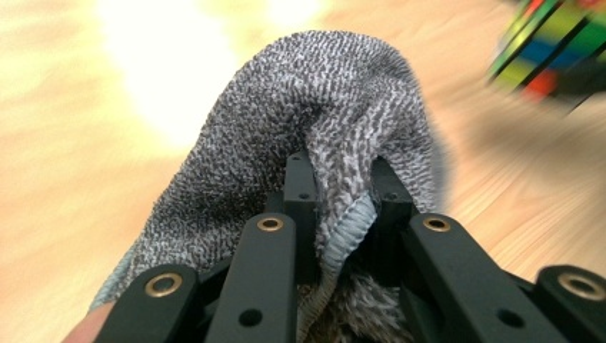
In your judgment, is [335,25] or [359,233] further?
[335,25]

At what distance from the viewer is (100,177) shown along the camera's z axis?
0.203 metres

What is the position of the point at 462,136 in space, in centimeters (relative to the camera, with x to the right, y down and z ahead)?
(13.8, -3.0, 26.6)

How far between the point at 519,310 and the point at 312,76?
80 millimetres

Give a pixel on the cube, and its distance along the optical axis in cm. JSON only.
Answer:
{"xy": [550, 43], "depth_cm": 21.2}

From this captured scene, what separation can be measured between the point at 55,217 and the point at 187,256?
125 mm

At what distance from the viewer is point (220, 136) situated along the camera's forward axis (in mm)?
107

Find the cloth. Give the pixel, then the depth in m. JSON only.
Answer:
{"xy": [322, 92], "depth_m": 0.098}

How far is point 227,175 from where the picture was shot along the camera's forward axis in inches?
4.30

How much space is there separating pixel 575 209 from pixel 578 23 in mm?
129

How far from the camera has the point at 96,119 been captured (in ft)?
0.776

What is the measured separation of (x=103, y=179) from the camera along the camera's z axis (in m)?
0.203

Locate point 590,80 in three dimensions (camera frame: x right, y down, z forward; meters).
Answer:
(0.179, -0.056, 0.191)

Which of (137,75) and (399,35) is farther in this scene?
(399,35)

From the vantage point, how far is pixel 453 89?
1.024ft

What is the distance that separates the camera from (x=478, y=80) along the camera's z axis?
327mm

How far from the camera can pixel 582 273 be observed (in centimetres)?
5.9

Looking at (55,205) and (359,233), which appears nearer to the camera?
(359,233)

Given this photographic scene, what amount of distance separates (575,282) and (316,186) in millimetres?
58
